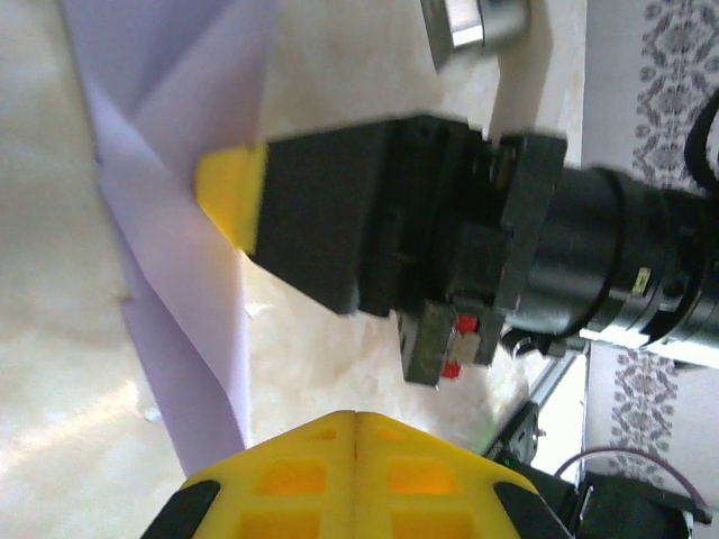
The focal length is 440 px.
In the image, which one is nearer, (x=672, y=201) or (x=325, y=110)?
(x=672, y=201)

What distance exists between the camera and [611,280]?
0.411 feet

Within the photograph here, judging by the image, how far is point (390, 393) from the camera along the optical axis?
261mm

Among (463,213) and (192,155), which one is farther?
(192,155)

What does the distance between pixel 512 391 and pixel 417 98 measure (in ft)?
0.956

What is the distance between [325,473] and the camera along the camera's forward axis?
6.9 centimetres

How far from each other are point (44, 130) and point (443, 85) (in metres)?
0.210

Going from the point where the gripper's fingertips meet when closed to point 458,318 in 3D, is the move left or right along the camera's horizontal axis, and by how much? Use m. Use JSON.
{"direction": "right", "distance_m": 0.026}

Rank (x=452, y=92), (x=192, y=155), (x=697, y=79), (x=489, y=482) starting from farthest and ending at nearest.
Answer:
(x=697, y=79)
(x=452, y=92)
(x=192, y=155)
(x=489, y=482)

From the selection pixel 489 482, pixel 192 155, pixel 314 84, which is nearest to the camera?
pixel 489 482

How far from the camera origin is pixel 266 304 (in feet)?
0.604

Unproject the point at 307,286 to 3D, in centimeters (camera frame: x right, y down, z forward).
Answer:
(-1.3, 0.4, 13.1)

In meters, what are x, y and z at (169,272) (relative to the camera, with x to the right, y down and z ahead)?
(-0.063, 0.000, 0.151)

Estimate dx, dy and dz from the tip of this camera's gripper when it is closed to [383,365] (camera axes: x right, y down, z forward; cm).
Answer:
(1.7, 1.8, 15.8)

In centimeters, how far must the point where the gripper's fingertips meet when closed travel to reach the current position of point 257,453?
2.7

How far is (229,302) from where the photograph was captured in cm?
17.1

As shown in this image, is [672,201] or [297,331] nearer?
[672,201]

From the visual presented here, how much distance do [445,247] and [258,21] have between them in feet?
0.385

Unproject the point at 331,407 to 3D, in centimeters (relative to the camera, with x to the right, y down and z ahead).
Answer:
(-1.0, 6.8, 22.3)

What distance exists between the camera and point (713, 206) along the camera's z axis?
0.423ft

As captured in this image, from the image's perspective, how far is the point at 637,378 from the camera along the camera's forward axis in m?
0.583

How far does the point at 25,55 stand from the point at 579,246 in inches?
6.19

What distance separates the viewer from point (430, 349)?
0.111m

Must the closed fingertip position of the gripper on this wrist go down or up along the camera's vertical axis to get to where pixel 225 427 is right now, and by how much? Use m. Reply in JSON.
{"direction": "down", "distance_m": 0.027}

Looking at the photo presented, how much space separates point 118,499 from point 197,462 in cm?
2.9

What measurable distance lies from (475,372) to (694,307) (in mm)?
230

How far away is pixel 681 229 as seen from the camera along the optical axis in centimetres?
12.7
